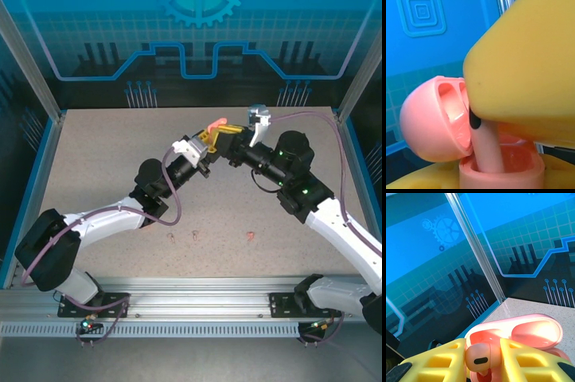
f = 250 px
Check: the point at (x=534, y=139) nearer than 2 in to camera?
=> Nope
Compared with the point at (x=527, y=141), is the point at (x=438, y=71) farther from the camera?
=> Yep
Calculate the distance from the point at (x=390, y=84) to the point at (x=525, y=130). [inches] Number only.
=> 20.7
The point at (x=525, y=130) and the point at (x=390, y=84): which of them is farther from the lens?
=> point at (x=390, y=84)
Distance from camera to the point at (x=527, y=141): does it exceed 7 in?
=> Nope
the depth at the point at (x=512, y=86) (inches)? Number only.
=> 1.8
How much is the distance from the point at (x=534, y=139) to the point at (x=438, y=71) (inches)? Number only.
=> 22.2
